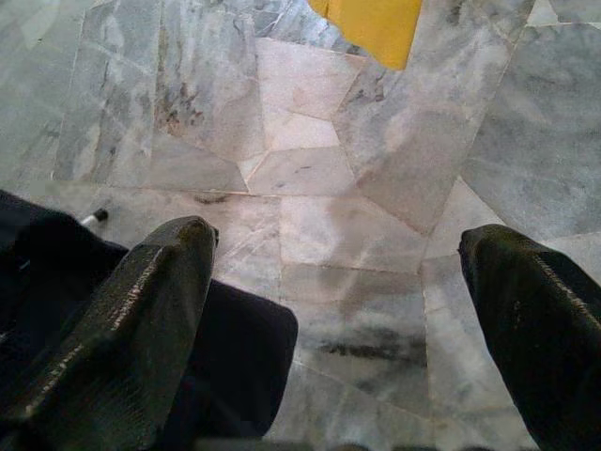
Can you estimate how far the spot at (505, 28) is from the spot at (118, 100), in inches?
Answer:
39.6 in.
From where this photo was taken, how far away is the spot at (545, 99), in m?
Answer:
0.763 m.
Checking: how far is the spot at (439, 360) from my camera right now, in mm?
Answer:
633 mm.
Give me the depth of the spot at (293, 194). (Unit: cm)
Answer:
81.7 cm.
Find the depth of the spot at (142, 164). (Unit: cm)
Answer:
94.9 cm.
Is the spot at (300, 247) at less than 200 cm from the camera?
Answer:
Yes.
